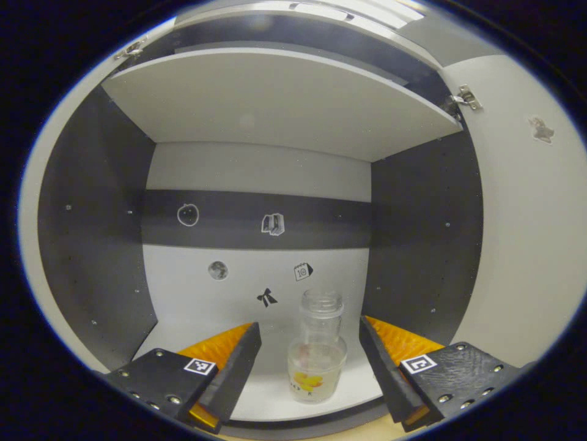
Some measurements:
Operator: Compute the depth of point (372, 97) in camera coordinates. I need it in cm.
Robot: 18.8 cm
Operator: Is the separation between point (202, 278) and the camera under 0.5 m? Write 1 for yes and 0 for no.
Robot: 1
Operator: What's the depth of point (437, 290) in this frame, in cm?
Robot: 23.8 cm
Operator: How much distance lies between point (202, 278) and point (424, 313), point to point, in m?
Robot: 0.428 m
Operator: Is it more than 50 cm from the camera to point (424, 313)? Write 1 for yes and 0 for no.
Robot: 0
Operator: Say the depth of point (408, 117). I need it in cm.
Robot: 21.4 cm
